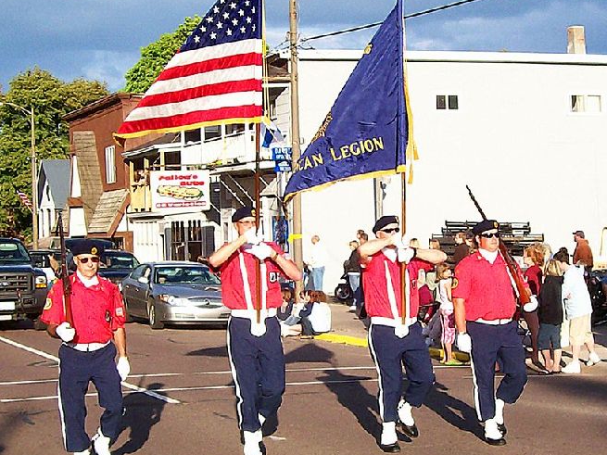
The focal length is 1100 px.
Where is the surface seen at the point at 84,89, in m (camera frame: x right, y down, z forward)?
(-14.50, -9.16, 72.72)

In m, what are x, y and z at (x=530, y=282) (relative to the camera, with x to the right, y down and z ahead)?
(3.25, 0.78, 15.82)

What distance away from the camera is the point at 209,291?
77.5 ft

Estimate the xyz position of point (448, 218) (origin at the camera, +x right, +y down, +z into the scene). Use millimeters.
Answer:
(4620, -294, 35043)

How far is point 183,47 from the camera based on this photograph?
12.3 metres

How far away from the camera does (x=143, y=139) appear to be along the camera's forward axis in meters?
49.9

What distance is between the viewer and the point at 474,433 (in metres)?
10.2

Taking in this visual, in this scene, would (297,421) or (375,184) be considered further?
(375,184)

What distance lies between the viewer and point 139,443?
10044mm

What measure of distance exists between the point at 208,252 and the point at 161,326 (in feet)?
62.9

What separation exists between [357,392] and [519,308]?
3648 mm

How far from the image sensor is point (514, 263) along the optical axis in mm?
10095

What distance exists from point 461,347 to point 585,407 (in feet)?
10.2

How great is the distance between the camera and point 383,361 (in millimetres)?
9282

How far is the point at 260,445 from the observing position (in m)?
8.90

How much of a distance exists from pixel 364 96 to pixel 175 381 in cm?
502

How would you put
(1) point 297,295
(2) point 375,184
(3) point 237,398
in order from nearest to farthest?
(3) point 237,398
(1) point 297,295
(2) point 375,184

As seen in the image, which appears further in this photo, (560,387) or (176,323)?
(176,323)

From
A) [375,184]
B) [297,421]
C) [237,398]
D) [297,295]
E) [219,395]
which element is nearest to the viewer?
[237,398]

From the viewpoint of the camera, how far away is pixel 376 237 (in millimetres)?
9749

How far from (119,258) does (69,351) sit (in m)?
22.1

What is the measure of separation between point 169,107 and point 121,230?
41.1m

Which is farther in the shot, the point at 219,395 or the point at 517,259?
the point at 517,259
